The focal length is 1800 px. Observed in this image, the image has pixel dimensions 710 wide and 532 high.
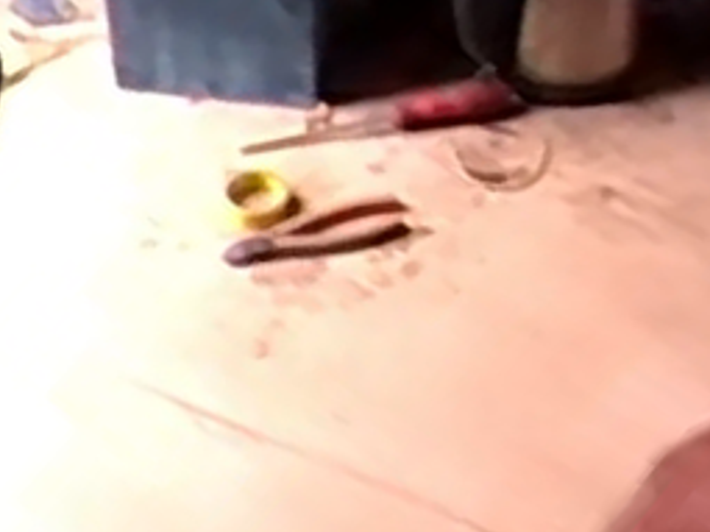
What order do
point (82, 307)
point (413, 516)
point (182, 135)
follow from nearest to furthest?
point (413, 516) → point (82, 307) → point (182, 135)

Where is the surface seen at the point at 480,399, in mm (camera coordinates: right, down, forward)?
(96, 103, 1383)

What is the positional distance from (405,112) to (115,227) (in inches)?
11.61

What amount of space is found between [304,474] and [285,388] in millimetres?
89

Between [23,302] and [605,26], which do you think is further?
[605,26]

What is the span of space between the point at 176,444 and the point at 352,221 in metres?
0.279

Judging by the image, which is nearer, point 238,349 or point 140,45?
point 238,349

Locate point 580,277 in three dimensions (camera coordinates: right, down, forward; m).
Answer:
(0.190, 0.009, 1.504)

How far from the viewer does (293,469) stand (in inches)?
51.92

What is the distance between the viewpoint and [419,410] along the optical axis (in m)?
1.370

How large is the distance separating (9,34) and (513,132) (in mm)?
468

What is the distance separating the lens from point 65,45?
1.691 metres

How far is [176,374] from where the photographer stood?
139.5 cm

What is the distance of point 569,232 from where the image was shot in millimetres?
1553

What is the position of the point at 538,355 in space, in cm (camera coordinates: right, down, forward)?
(14.7, 7.1, 143.4)

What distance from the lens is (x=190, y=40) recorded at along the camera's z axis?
1628 mm

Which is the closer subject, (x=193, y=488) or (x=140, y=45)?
(x=193, y=488)

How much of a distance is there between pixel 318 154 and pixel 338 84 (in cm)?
25.0

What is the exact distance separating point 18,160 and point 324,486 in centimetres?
41.5

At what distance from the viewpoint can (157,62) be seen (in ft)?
5.372

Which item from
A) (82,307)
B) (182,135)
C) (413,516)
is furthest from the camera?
(182,135)

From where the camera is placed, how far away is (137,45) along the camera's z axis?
5.340ft

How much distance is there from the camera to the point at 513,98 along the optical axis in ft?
5.473
